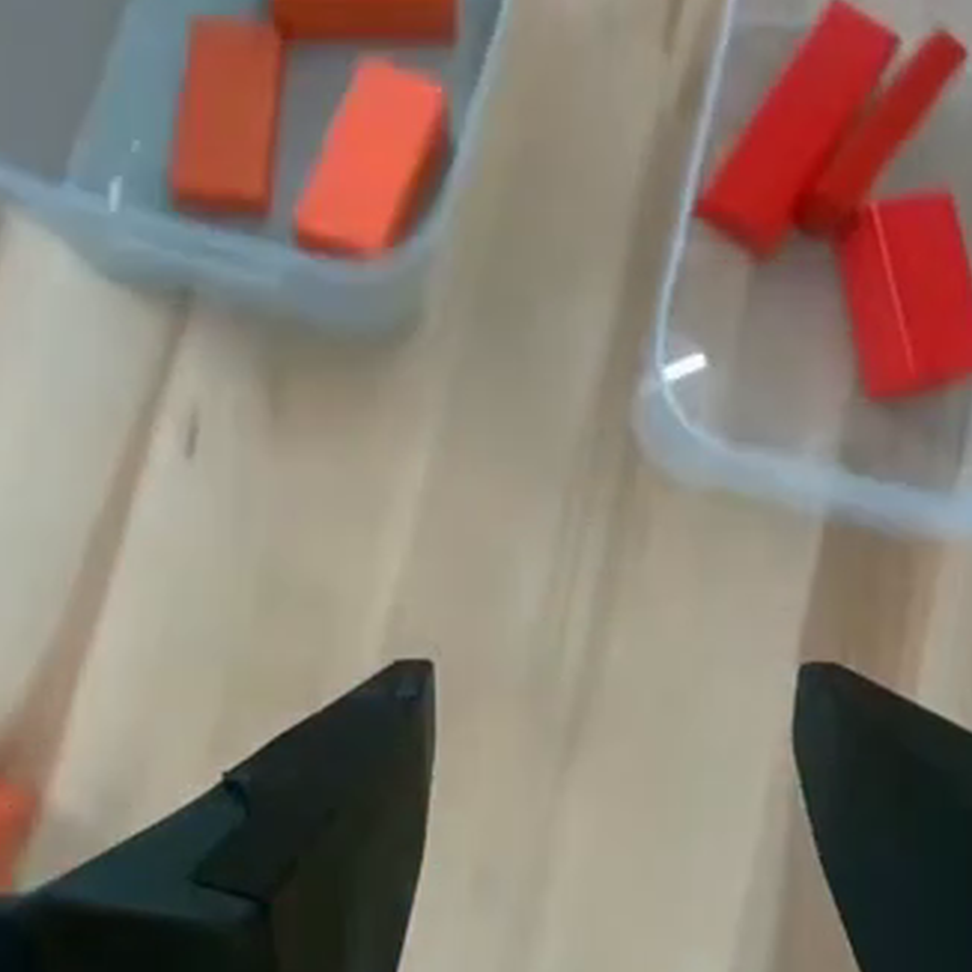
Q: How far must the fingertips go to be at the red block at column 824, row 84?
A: 29 cm
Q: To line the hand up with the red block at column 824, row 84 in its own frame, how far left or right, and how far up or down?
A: right by 8 cm, then up by 9 cm
